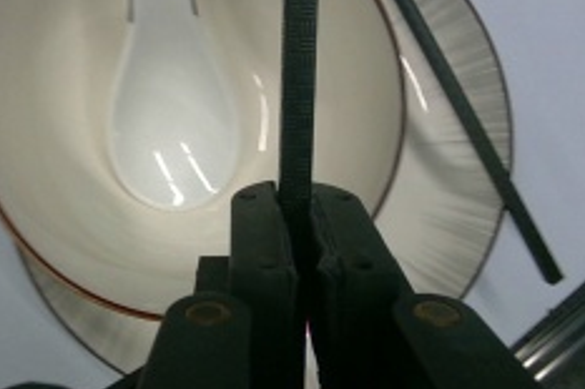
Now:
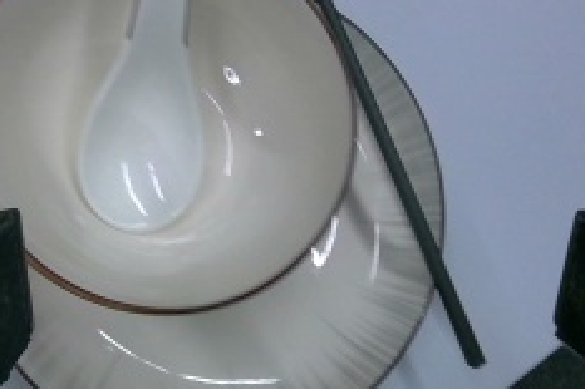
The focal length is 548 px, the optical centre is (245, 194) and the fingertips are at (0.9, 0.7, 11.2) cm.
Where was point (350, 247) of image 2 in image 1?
[413, 177]
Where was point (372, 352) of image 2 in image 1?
[445, 282]
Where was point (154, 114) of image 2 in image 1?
[177, 84]
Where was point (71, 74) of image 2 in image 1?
[81, 54]
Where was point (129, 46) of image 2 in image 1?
[133, 27]
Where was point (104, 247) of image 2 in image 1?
[147, 230]
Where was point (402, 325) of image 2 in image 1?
[473, 252]
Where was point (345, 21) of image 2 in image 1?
out of view
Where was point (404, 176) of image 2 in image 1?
[459, 90]
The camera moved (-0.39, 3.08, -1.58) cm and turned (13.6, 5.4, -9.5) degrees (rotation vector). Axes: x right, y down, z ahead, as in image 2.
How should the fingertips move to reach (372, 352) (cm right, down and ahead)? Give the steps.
Match in image 1: (445, 282)
Lens distortion: small
With the camera's turn undone = (445, 282) rotated by (-13.6, -5.4, 9.5) degrees = (372, 448)
Parallax in y = 448 - 352 = 96 px
Pixels from centre = 448 - 194 = 254 px
Depth = (focal length * move down - pixels from centre * move ahead) / parallax = (548 * 3.08 - 254 * (-1.58)) / 96 = (1687.84 - (-401.32)) / 96 = 2089.16 / 96 = 21.8 cm
Right of the camera = (x - centre x) * depth / focal length = (372 - 245) * 21.8 / 548 = 5.1 cm
Down from the camera = (y - centre y) * depth / focal length = (352 - 194) * 21.8 / 548 = 6.3 cm
Offset = (right, down, depth) - fingertips = (5.1, 6.3, 21.8) - (0.9, 0.7, 11.2) = (4.2, 5.6, 10.6) cm
Between the fingers? no
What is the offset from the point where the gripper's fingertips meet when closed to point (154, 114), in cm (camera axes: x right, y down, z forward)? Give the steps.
Match in image 1: (177, 84)
Lens distortion: small
With the camera's turn undone = (177, 84) rotated by (-13.6, -5.4, 9.5) degrees = (134, 200)
Parallax in y = 200 - 114 = 86 px
Pixels from centre = 200 - 194 = 6 px
Depth = (focal length * move down - pixels from centre * move ahead) / parallax = (548 * 3.08 - 6 * (-1.58)) / 86 = (1687.84 - (-9.48)) / 86 = 1697.32 / 86 = 19.7 cm
Right of the camera = (x - centre x) * depth / focal length = (154 - 245) * 19.7 / 548 = -3.3 cm
Down from the camera = (y - centre y) * depth / focal length = (114 - 194) * 19.7 / 548 = -2.9 cm
Offset = (right, down, depth) - fingertips = (-3.3, -2.9, 19.7) - (0.9, 0.7, 11.2) = (-4.2, -3.6, 8.5) cm
Between the fingers? no
